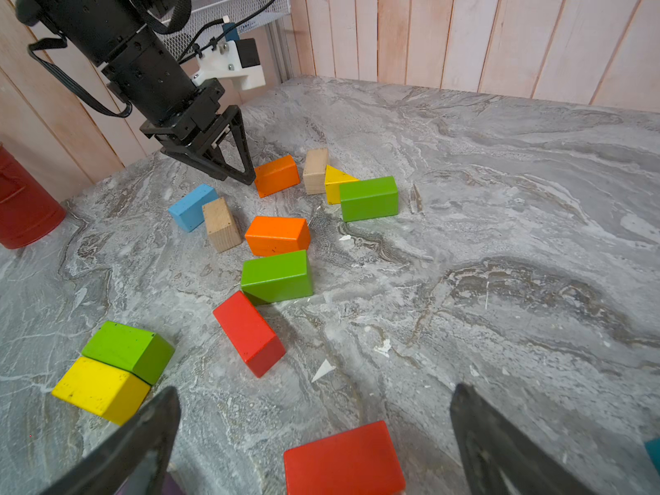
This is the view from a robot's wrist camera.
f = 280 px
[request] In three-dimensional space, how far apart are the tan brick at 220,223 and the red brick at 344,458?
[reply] 23.9 centimeters
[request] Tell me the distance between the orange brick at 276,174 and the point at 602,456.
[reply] 35.7 centimeters
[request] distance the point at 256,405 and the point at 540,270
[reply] 24.7 centimeters
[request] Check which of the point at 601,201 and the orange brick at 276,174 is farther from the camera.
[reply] The orange brick at 276,174
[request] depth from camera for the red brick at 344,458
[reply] 14.9 centimeters
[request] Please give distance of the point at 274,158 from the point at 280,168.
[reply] 9.1 centimeters
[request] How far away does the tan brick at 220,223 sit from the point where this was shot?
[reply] 30.2 centimeters
